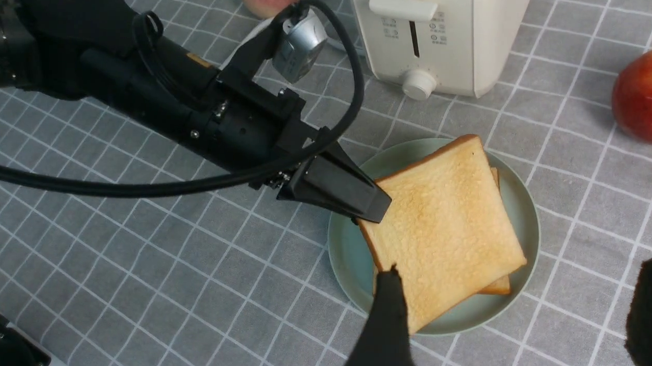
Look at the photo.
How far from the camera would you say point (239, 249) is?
19.4 in.
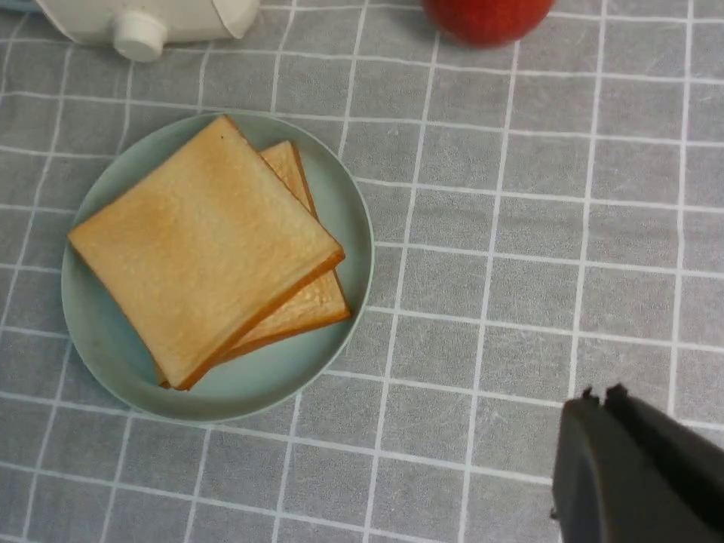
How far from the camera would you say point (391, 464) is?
14.2 in.
